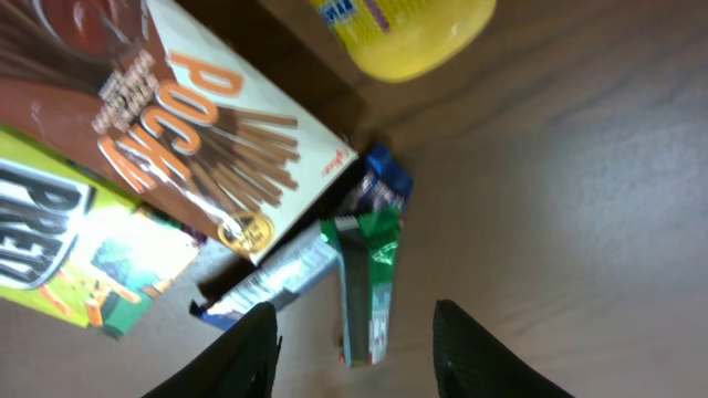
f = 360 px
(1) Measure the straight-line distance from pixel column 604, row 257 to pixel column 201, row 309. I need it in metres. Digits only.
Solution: 0.283
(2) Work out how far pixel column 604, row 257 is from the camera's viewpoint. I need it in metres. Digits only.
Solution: 0.264
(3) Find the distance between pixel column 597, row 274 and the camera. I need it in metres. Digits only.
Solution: 0.274
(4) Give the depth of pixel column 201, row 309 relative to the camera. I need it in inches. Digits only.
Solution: 8.4
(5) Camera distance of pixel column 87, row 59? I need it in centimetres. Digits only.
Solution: 12.2
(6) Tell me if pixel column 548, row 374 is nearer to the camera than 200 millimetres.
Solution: no
